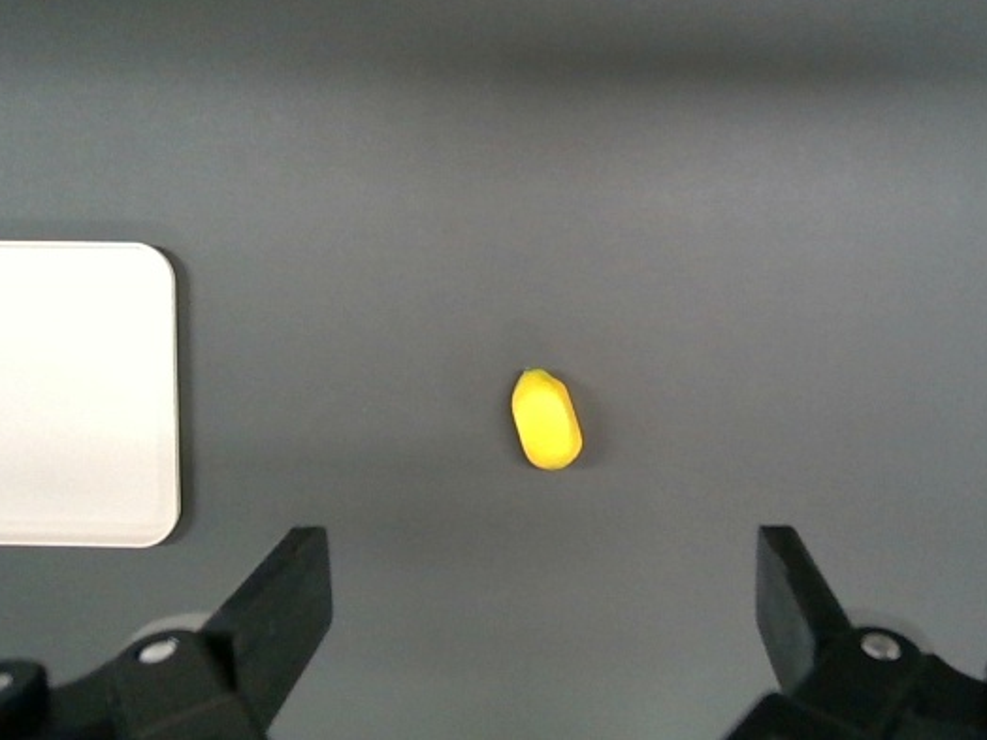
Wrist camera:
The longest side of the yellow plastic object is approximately 76 mm.
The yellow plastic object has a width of 43 mm.
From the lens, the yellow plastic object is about 548 mm away.
